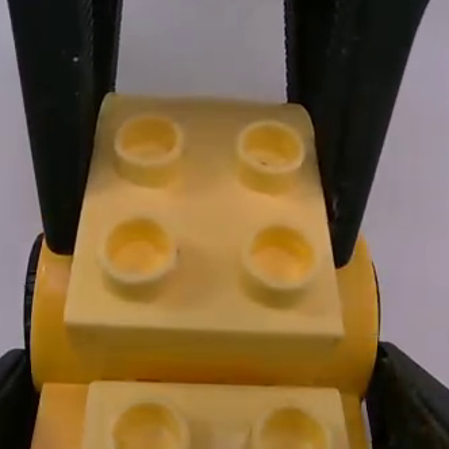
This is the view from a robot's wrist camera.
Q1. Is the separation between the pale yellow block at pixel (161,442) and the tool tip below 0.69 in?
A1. no

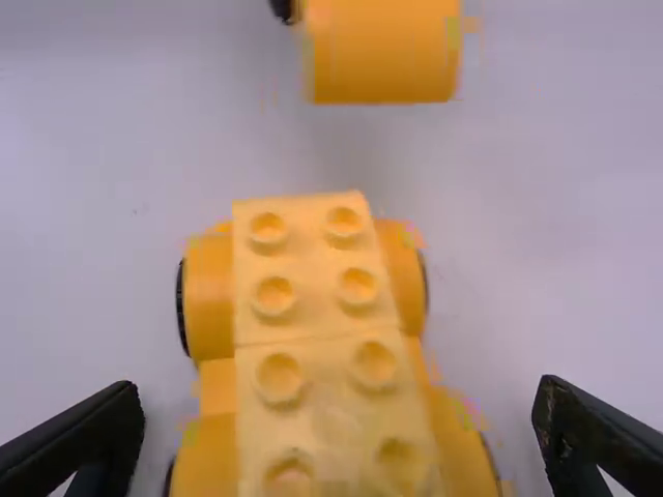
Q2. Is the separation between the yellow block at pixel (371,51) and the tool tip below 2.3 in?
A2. no

